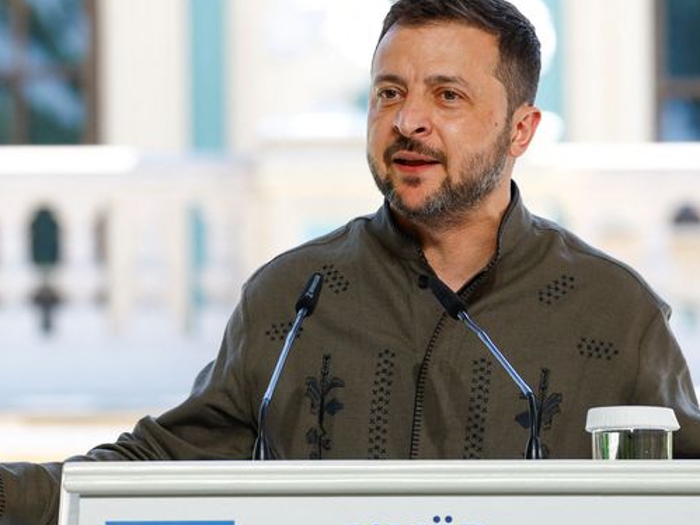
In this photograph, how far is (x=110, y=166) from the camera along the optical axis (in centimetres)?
1415

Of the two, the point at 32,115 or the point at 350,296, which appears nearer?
the point at 350,296

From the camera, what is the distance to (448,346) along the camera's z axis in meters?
5.82

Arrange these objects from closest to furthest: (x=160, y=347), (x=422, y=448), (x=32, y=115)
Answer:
(x=422, y=448)
(x=160, y=347)
(x=32, y=115)

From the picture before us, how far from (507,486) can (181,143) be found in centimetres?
1194

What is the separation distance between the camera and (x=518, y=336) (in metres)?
5.84

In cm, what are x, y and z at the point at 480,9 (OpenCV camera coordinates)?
(17, -34, 585)

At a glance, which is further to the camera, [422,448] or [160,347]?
[160,347]

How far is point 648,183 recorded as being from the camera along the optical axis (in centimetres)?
1414

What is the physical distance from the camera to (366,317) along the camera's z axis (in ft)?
19.4

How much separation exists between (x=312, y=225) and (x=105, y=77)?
10.2 ft

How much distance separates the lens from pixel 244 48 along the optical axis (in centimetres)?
1554

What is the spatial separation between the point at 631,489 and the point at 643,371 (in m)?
1.26

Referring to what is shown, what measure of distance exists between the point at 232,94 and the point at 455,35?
10111mm

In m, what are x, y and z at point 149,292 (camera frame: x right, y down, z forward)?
(-0.65, 0.10, 14.36)

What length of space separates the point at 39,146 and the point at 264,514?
37.4ft

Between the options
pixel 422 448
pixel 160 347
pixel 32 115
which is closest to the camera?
pixel 422 448

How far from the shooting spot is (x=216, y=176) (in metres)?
14.2

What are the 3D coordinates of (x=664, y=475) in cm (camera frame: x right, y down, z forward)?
(32, 22, 453)

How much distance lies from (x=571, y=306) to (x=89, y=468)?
152 centimetres

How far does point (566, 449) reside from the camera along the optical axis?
18.8 ft

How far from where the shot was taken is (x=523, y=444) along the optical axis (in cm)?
571

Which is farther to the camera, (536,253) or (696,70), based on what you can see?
(696,70)
